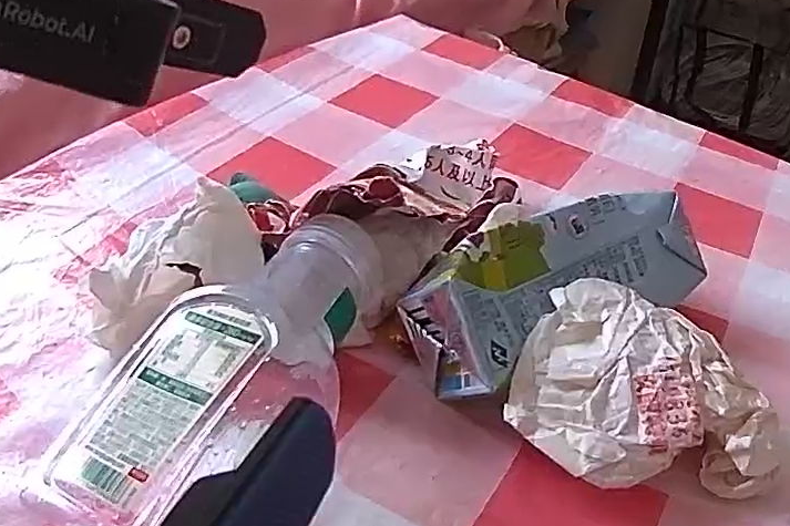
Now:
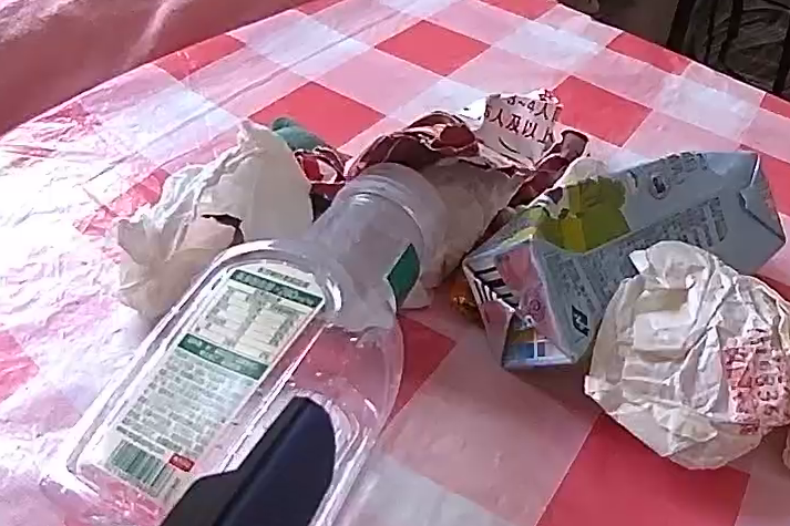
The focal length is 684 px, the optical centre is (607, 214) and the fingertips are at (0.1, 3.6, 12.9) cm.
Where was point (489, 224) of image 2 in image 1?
[423, 266]
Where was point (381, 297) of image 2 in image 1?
[319, 335]
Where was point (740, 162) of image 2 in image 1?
[659, 202]
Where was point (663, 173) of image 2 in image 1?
[581, 215]
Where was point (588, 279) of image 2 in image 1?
[509, 316]
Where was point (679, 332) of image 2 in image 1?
[592, 362]
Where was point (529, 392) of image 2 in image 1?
[459, 420]
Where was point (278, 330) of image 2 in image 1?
[223, 363]
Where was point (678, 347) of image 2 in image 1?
[591, 376]
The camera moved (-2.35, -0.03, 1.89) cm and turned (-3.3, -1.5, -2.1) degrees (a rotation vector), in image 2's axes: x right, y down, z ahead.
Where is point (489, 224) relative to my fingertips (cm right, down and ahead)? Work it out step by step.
Match in image 1: (423, 266)
Lens distortion: too large to triangulate
Depth by eye ≈ 25.6 cm
Right of the camera = (x - centre x) × depth / focal length = (489 - 607) × 25.6 / 684 = -4.4 cm
Down from the camera = (y - centre y) × depth / focal length = (224 - 214) × 25.6 / 684 = 0.4 cm
Offset = (right, down, depth) - fingertips = (-4.4, 0.4, 25.6) - (0.1, 3.6, 12.9) = (-4.5, -3.2, 12.7) cm
Is that point where the fingertips would close? no
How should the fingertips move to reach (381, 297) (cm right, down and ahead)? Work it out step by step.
Match in image 1: (319, 335)
Lens distortion: too large to triangulate
Depth by eye ≈ 18.4 cm
Right of the camera ≈ -6.4 cm
Down from the camera ≈ 2.3 cm
Offset = (right, down, depth) - fingertips = (-6.4, 2.3, 18.4) - (0.1, 3.6, 12.9) = (-6.5, -1.3, 5.5) cm
Is that point where the fingertips would close? no
